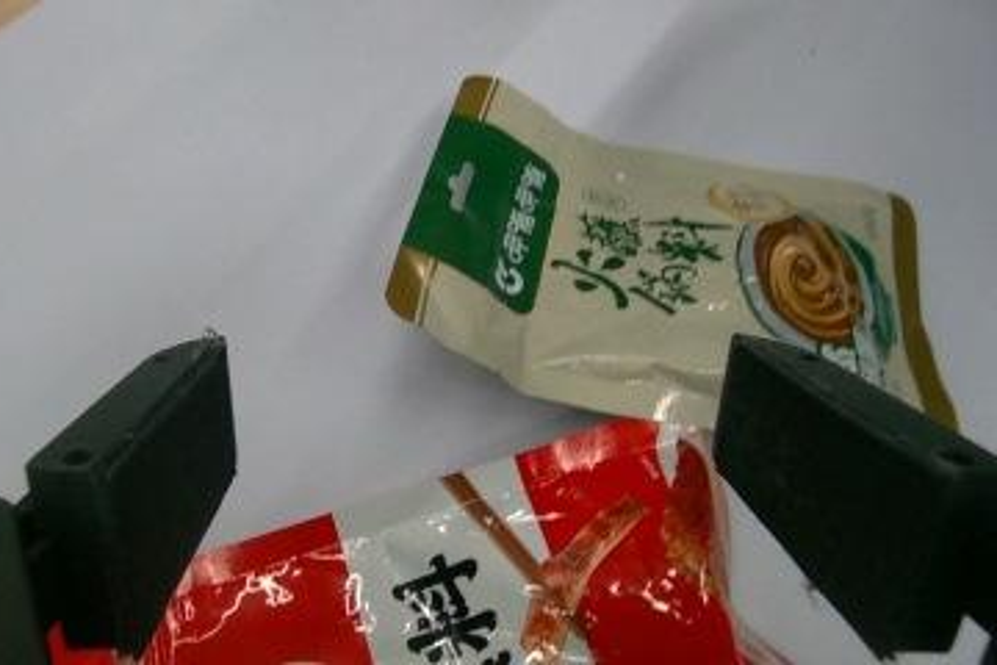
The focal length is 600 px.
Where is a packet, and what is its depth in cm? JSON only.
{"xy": [594, 256], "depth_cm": 21.1}
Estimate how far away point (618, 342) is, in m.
0.188
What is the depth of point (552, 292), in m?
0.202
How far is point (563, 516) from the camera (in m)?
0.170
